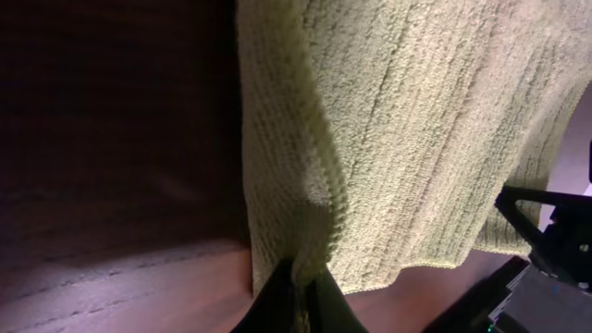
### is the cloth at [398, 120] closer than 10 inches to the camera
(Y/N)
Y

